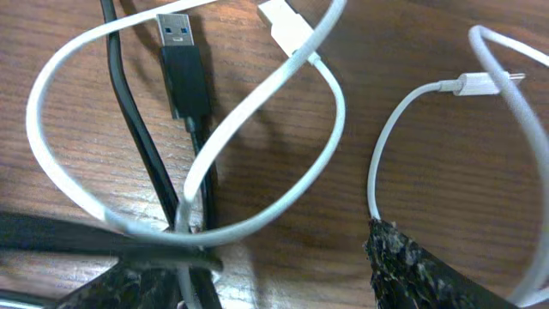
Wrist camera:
I'd like to know the vertical offset, gripper frame, from my fingers' line to the small white connector @ (480, 83).
1.9in up.

How far left/right must the TCP travel to sit in line with the small white connector @ (480, 83)?
3.5in to the right.

The small white connector @ (480, 83) — how far ahead of the fingertips along the approach axis?
1.9in.

